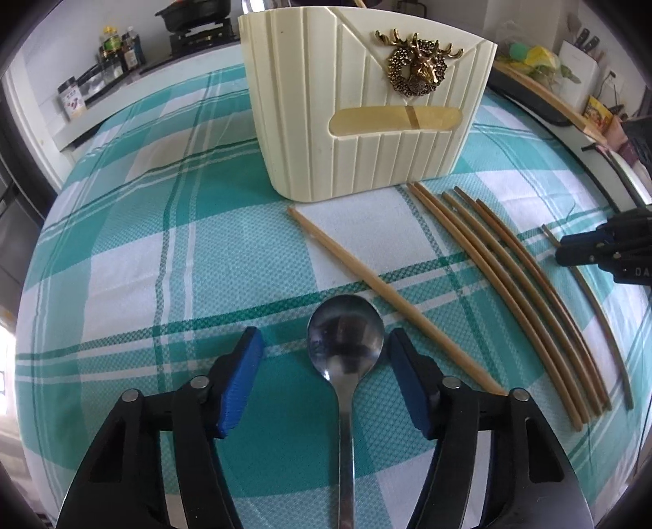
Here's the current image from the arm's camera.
[INFO] sensor-to-cream ribbed utensil holder at <366, 109> distance (centimeters): 11
[INFO] the pale chopstick at <390, 301> camera distance (centimeters): 13
[INFO] the steel spoon at <345, 346> range from camera (centimeters): 10
[INFO] the surface at <403, 348> or the surface at <227, 314> in front: surface at <403, 348>
[INFO] less depth (the surface at <180, 266> vs the surface at <273, 456>): surface at <273, 456>
[INFO] the surface at <515, 321> distance from viewpoint (centimeters): 12
[INFO] camera range to the surface at <401, 467> (centimeters): 9
[INFO] range to the surface at <281, 429> (centimeters): 10
